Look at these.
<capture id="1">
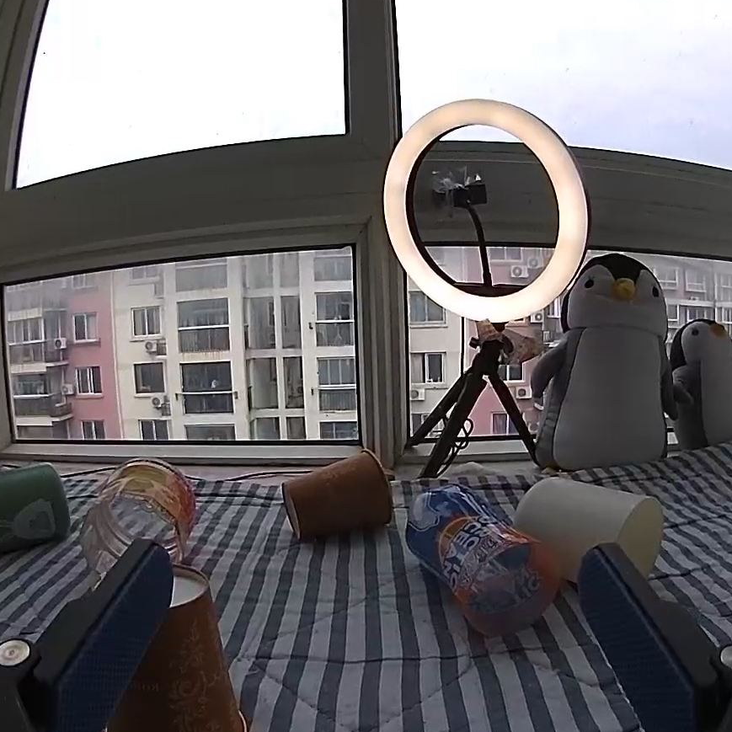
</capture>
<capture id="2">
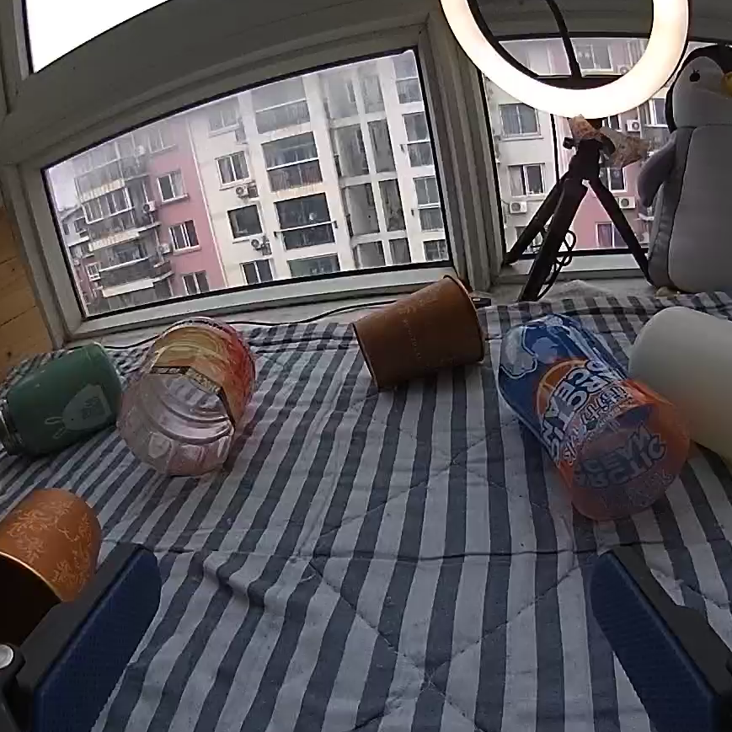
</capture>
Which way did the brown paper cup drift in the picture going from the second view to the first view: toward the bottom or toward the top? Toward the bottom
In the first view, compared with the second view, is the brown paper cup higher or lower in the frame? Lower
